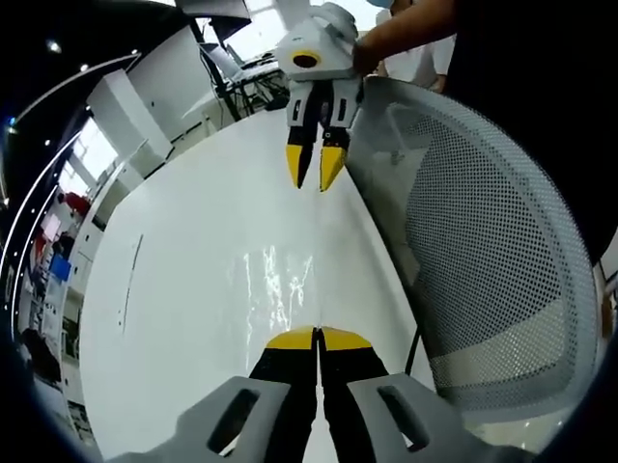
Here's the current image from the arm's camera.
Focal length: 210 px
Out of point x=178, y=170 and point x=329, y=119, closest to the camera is point x=329, y=119.
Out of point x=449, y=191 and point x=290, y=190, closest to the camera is point x=449, y=191.
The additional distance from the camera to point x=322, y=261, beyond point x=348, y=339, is 17 cm.
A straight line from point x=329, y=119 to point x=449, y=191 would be 15 cm long.
